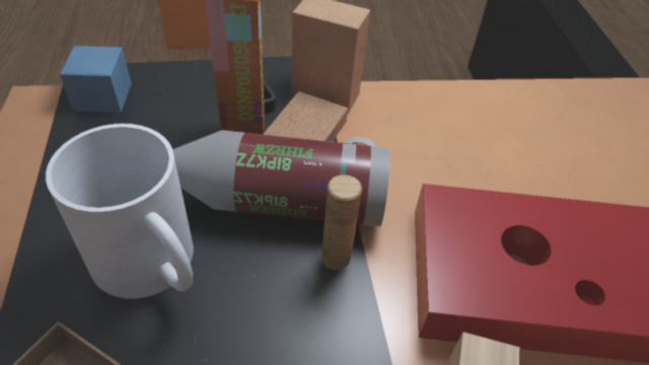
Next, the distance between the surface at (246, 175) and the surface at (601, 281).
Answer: about 27.6 cm
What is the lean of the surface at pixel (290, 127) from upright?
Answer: about 90°
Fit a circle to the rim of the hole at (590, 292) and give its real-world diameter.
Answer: about 2.1 cm
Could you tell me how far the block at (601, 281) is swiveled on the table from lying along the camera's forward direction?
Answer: about 88°
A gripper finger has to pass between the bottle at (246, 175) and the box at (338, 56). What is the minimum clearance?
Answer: about 9.5 cm
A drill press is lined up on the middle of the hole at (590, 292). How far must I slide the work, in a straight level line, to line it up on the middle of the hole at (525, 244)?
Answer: about 5.5 cm
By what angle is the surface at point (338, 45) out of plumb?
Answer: about 0°
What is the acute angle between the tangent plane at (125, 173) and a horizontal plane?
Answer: about 90°
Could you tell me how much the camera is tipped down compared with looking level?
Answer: about 47°
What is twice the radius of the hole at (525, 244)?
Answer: about 3.8 cm
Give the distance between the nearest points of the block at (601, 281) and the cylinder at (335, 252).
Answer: about 5.4 cm
